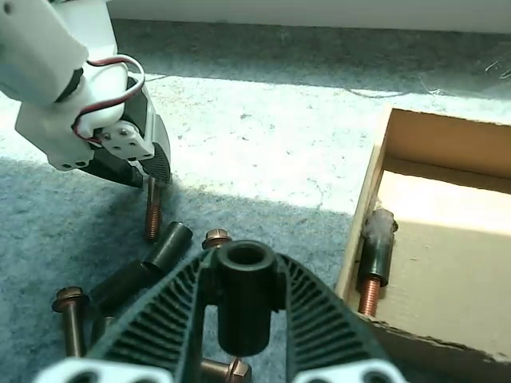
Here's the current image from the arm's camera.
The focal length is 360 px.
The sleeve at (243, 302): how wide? 2.0 centimetres
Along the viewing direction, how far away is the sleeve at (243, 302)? 11.4 centimetres
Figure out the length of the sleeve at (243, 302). 3.9 centimetres
